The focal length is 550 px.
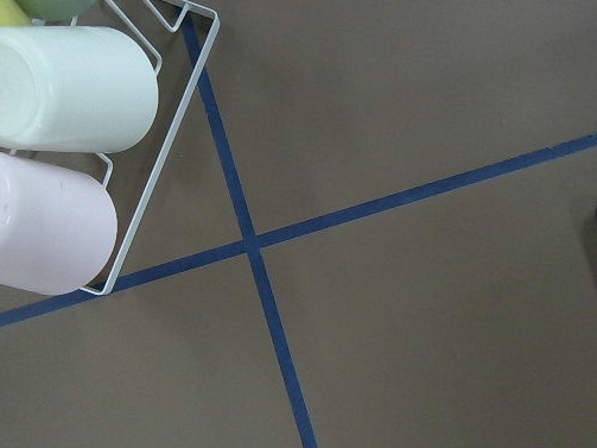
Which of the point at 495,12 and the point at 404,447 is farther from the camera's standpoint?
the point at 495,12

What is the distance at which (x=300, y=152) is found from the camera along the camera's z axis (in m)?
0.41

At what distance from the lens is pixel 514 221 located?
40.7 centimetres

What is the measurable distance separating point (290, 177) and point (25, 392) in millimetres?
248

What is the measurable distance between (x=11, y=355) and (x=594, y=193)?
44.4 cm

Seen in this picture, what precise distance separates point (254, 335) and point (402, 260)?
0.12 metres

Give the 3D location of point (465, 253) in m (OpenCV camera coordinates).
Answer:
(0.123, 0.022, 0.405)

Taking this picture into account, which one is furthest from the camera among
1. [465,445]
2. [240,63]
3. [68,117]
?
[240,63]

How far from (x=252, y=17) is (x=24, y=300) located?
0.27 meters

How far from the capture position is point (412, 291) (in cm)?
40.3

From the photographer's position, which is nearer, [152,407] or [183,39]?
[152,407]

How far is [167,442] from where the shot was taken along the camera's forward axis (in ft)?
1.30

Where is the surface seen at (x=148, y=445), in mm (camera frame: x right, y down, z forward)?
(-107, 158, 395)

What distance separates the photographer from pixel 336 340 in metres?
0.40

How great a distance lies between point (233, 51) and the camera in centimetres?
42.4

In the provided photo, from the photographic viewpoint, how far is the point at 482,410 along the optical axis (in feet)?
1.29

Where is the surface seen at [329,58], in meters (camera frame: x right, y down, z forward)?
(0.024, -0.126, 0.422)

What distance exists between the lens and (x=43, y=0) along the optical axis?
1.074 feet

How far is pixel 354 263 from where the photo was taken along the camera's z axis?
1.332 ft

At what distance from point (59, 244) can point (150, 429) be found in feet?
0.59

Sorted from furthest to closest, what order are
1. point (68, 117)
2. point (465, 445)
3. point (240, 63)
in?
point (240, 63) > point (465, 445) > point (68, 117)

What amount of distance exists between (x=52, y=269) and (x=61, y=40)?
4.56 inches
